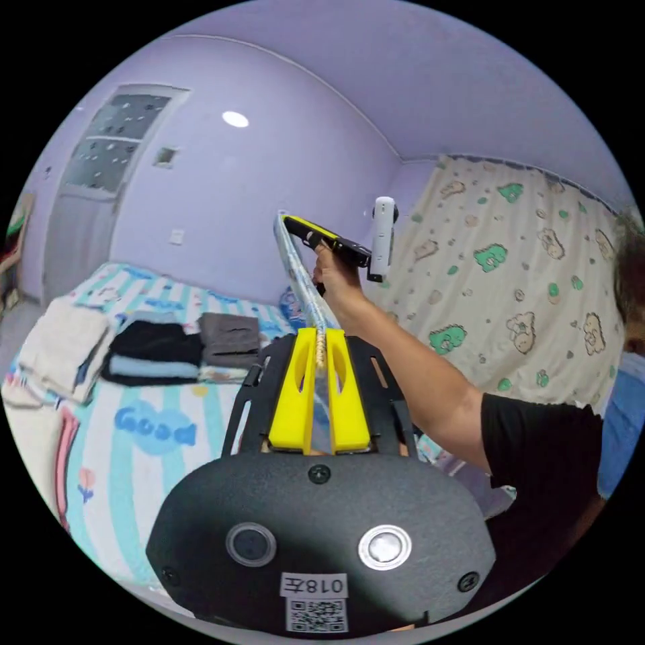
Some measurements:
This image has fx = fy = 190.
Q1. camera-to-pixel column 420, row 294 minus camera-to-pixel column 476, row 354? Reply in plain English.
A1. Seen from the camera, pixel column 420, row 294 lies further off than pixel column 476, row 354 by about 0.45 m.

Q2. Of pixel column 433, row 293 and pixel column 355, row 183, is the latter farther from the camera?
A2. Yes

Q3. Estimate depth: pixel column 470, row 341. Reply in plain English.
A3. The estimated depth of pixel column 470, row 341 from the camera is 1.34 m.

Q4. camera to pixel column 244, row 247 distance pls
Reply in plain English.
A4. The distance between the lens and pixel column 244, row 247 is 1.74 m.

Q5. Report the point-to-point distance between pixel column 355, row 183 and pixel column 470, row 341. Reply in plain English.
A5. Straight-line distance, pixel column 355, row 183 to pixel column 470, row 341: 2.22 m.

